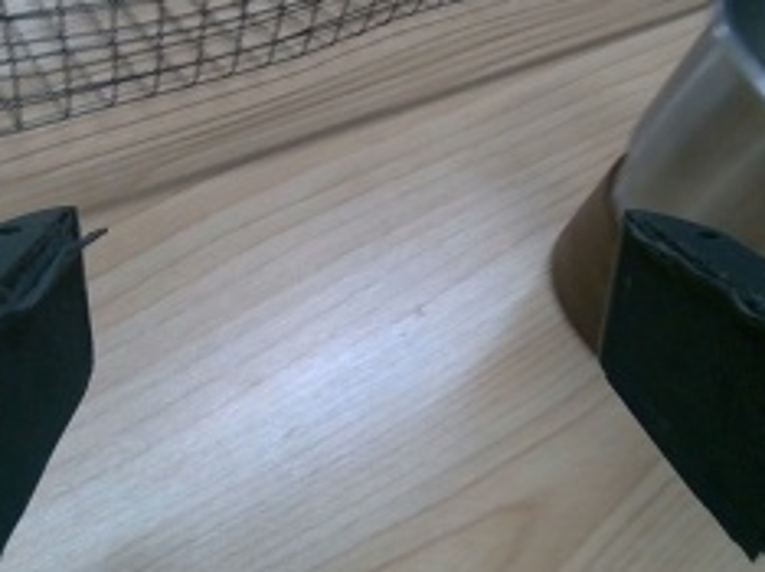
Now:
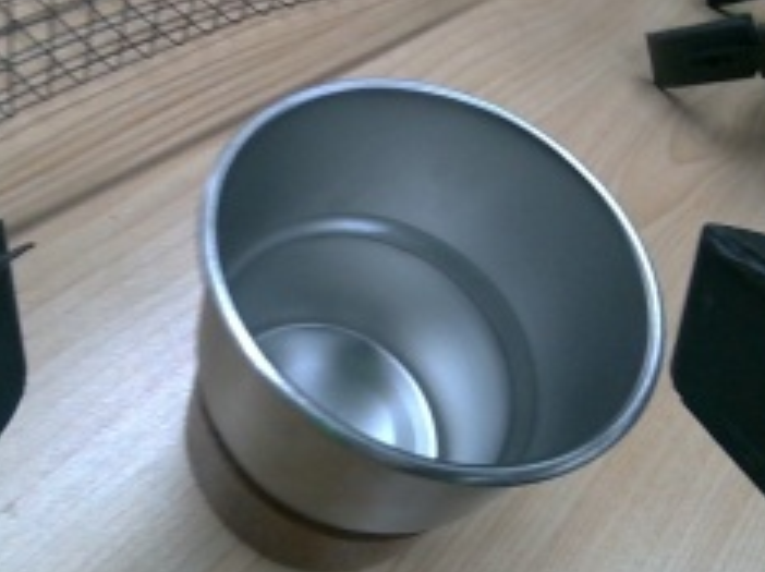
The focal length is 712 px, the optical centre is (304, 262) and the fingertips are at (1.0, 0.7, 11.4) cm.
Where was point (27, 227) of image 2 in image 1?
[398, 111]
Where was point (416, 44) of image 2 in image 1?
[704, 15]
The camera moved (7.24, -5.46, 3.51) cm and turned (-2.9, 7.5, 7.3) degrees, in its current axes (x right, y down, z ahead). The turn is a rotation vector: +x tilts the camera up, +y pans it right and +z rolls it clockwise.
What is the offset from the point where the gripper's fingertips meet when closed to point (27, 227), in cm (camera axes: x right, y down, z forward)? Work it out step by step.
Same point in image 1: (398, 111)
Lens distortion: small
Corrected for the turn = (398, 111) rotated by (2.9, -7.5, -7.3) degrees = (283, 69)
Shift in x = 283 − 27 = 256 px
Pixels from centre = 283 − 304 = -21 px
Depth = (focal length × move right − pixels from centre × move ahead) ÷ shift = (712 × 7.24 − (-21) × 3.51) ÷ 256 = (5154.88 − (-73.71)) ÷ 256 = 5228.59 ÷ 256 = 20.4 cm
Right of the camera = (x − centre x) × depth ÷ focal length = (27 − 304) × 20.4 ÷ 712 = -7.9 cm
Down from the camera = (y − centre y) × depth ÷ focal length = (227 − 262) × 20.4 ÷ 712 = -1.0 cm
Offset = (right, down, depth) − fingertips = (-7.9, -1.0, 20.4) − (1.0, 0.7, 11.4) = (-8.9, -1.7, 9.0) cm
Between the fingers? no
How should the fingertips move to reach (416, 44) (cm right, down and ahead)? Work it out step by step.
Same point in image 1: (704, 15)
Lens distortion: small
Corrected for the turn = (704, 15) rotated by (2.9, -7.5, -7.3) degrees = (561, -52)
Shift in x = 561 − 416 = 145 px
Pixels from centre = 561 − 304 = 257 px
Depth = (focal length × move right − pixels from centre × move ahead) ÷ shift = (712 × 7.24 − 257 × 3.51) ÷ 145 = (5154.88 − 902.07) ÷ 145 = 4252.81 ÷ 145 = 29.3 cm
Right of the camera = (x − centre x) × depth ÷ focal length = (416 − 304) × 29.3 ÷ 712 = 4.6 cm
Down from the camera = (y − centre y) × depth ÷ focal length = (44 − 262) × 29.3 ÷ 712 = -9.0 cm
Offset = (right, down, depth) − fingertips = (4.6, -9.0, 29.3) − (1.0, 0.7, 11.4) = (3.6, -9.7, 17.9) cm
Between the fingers? no
